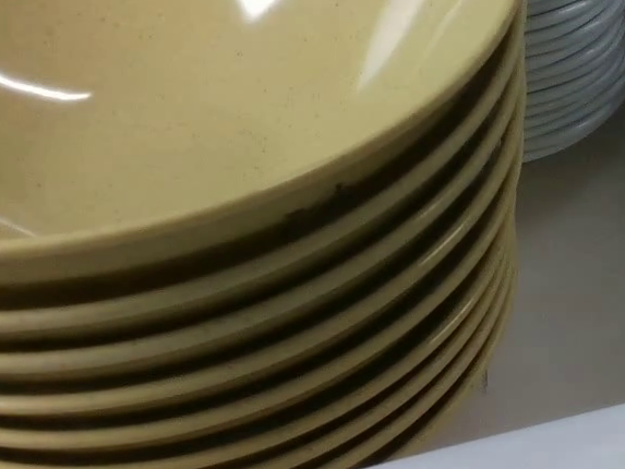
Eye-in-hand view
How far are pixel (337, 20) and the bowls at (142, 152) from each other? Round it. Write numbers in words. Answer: three inches
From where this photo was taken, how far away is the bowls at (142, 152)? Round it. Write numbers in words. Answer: thirteen inches
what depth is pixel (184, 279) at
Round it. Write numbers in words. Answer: eight inches
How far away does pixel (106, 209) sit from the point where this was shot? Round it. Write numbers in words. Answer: twelve inches
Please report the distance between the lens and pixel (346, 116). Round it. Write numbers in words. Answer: twelve inches
